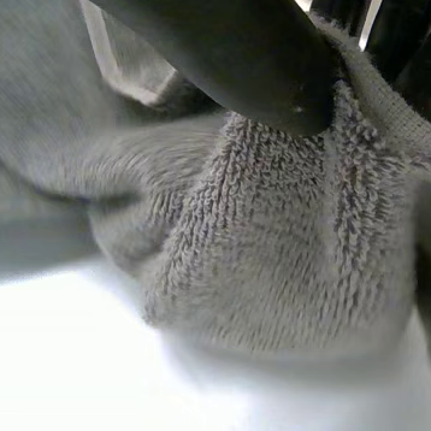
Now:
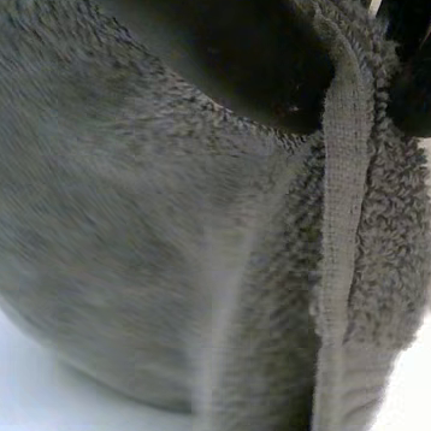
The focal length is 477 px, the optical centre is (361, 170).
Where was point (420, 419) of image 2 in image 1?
out of view
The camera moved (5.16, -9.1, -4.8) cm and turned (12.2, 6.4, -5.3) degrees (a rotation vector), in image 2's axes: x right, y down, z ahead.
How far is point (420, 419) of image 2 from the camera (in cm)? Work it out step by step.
Match in image 1: out of view, so can't triangulate
Depth ≈ 52.0 cm
